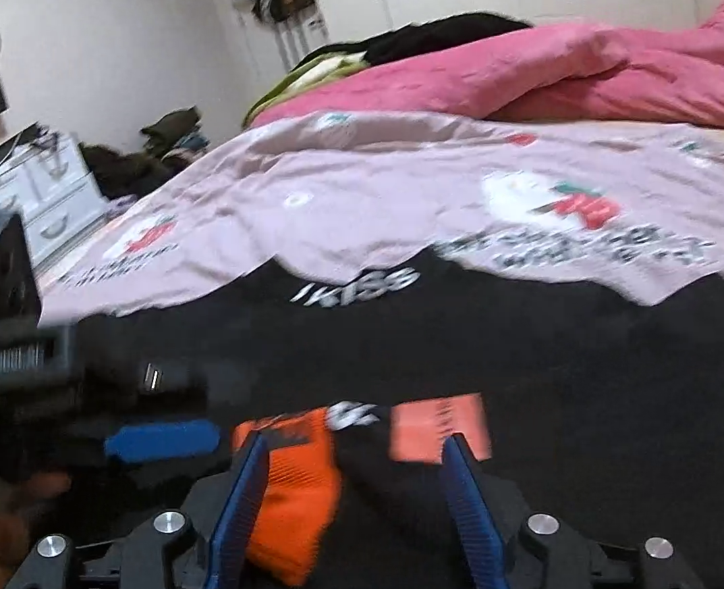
the spot at pixel [313, 201] depth (from camera):
19.3 in
the spot at pixel [341, 565] range from camera:
5.3 in
deeper of the spot at pixel [550, 57] and the spot at pixel [138, 438]:
the spot at pixel [550, 57]
closer: the spot at pixel [516, 150] or the spot at pixel [389, 11]:
the spot at pixel [516, 150]
depth at the spot at pixel [606, 325]:
7.8 in
3D distance between the spot at pixel [313, 201] and the spot at pixel [138, 438]:
14.7 in
